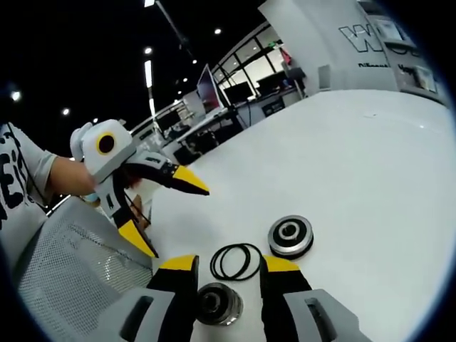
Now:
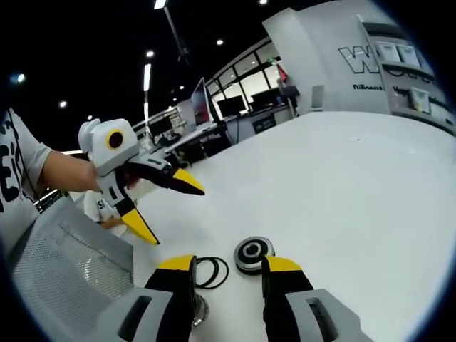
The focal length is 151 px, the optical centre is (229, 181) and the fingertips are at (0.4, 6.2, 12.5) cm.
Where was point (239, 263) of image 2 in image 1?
[274, 247]
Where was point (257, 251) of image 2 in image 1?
[295, 232]
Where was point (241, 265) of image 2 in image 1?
[277, 249]
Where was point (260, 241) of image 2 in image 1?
[297, 221]
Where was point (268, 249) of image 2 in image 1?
[307, 229]
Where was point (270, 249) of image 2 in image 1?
[309, 229]
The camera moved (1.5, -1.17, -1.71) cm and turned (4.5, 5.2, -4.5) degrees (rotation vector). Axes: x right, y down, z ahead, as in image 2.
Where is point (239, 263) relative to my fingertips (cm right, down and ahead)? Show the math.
In image 1: (274, 247)
Lens distortion: too large to triangulate
Depth ≈ 13.3 cm
Right of the camera ≈ 0.9 cm
Down from the camera ≈ 8.0 cm
From the fingertips = (right, down, depth) − fingertips = (0.9, 8.0, 13.3) − (0.4, 6.2, 12.5) = (0.5, 1.8, 0.8) cm
Between the fingers? no
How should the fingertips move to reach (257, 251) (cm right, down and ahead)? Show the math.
In image 1: (295, 232)
Lens distortion: too large to triangulate
Depth ≈ 13.5 cm
Right of the camera ≈ 2.8 cm
Down from the camera ≈ 6.9 cm
From the fingertips = (right, down, depth) − fingertips = (2.8, 6.9, 13.5) − (0.4, 6.2, 12.5) = (2.4, 0.7, 1.0) cm
Between the fingers? maybe
